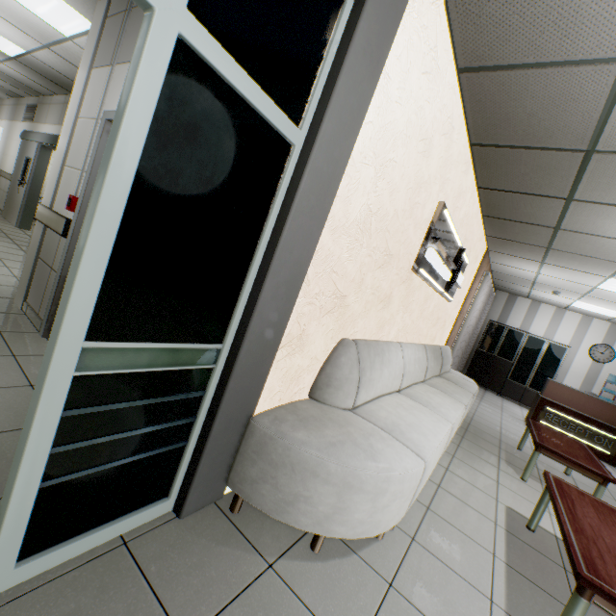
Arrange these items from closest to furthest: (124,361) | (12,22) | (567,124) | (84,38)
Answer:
(124,361)
(567,124)
(84,38)
(12,22)

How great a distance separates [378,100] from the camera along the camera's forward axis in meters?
1.74

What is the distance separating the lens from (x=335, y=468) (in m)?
1.62

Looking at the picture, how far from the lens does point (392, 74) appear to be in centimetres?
175

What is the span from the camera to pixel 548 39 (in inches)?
73.7

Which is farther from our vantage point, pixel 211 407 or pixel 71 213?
pixel 71 213

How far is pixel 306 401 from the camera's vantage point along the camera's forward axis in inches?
83.6

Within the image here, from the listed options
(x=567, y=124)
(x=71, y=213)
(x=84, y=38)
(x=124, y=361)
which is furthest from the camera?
(x=84, y=38)

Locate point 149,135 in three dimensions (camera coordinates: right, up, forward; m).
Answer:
(-0.51, 0.55, 0.98)

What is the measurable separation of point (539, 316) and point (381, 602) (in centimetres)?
1103

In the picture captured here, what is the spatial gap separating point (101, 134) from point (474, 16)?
9.84 ft

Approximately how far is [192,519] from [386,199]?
2.33 meters

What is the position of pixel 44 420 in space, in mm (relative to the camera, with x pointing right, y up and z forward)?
(-866, -369, 1014)

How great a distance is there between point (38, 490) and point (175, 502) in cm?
73

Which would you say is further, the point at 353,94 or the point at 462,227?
the point at 462,227

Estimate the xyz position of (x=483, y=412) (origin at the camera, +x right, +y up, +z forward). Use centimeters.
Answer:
(388, -231, 680)

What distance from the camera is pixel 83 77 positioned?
10.3 ft

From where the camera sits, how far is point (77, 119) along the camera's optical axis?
3141 millimetres

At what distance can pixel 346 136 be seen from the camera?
158cm

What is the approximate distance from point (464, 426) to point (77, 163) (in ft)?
20.9

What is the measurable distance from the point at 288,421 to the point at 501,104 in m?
2.95

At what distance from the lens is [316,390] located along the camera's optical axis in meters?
2.22
